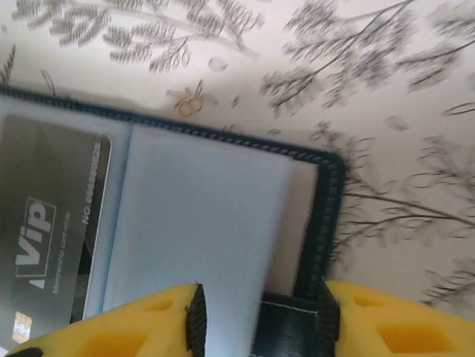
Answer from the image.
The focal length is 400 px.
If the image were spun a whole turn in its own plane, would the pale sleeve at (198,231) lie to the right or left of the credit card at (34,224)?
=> right
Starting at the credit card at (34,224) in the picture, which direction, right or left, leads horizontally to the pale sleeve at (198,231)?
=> right
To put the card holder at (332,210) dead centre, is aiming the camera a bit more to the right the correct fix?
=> yes
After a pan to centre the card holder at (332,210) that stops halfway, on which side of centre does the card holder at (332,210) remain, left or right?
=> right
